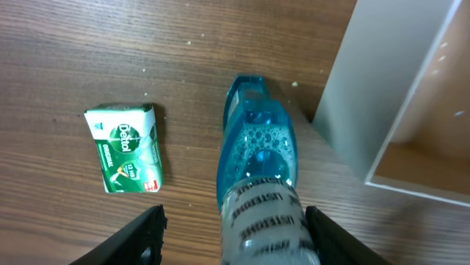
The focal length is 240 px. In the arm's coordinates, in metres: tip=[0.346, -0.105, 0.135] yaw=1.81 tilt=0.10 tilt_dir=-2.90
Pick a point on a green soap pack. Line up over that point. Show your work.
Green soap pack: pixel (121, 122)
Where the gripper would land: (233, 217)
Error right in the image ≈ -0.099 m
Error up in the image ≈ -0.001 m
Image right, in the arm's axes = (cos(yaw), sin(yaw)) = (cos(1.81), sin(1.81)) = (-0.237, 0.972)
Image up, in the arm's axes = (-sin(yaw), cos(yaw)) = (-0.972, -0.237)
Move = error right × image right + error up × image up = -0.099 × (-0.237, 0.972) + (-0.001) × (-0.972, -0.237) = (0.024, -0.096) m
Goal = tip + move = (0.346, -0.105) + (0.024, -0.096) = (0.370, -0.201) m
Length of the move = √(0.024² + (-0.096)²) = 0.099 m
Lined up before the move (within 0.02 m)? 0.099 ≥ 0.02, so no
